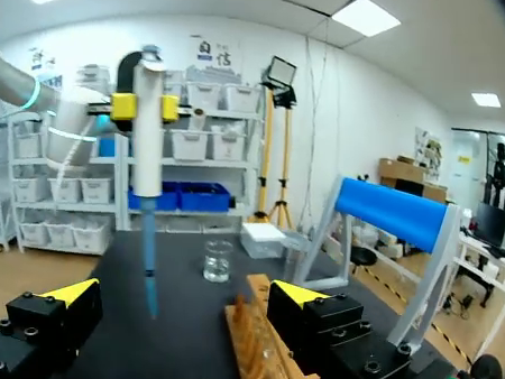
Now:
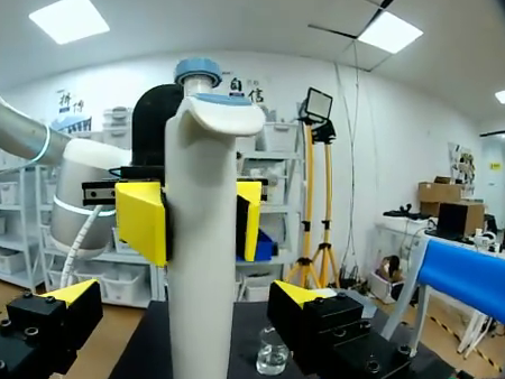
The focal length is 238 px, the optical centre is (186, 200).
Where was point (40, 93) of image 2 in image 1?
[14, 51]
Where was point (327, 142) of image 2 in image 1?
[287, 108]
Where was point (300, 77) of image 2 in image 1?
[269, 46]
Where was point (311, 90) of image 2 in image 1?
[275, 58]
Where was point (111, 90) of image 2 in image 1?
[84, 48]
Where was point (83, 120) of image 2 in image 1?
[55, 77]
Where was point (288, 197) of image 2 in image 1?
[248, 155]
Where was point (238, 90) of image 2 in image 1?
[206, 52]
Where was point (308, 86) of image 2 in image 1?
[272, 54]
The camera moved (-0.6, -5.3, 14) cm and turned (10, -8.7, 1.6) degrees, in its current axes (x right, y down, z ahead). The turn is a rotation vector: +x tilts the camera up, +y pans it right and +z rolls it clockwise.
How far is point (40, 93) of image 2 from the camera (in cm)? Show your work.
In image 1: (14, 51)
Lens distortion: too large to triangulate
Depth: about 246.3 cm
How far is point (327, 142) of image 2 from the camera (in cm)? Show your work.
In image 1: (287, 108)
Lens distortion: too large to triangulate
Depth: about 174.7 cm
